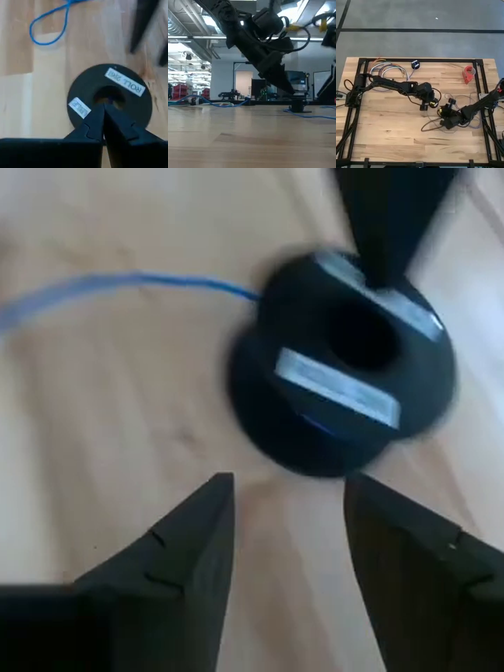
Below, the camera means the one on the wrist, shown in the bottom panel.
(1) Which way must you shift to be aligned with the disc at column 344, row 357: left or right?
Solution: right
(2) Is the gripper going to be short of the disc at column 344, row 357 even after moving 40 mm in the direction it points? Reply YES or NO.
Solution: NO
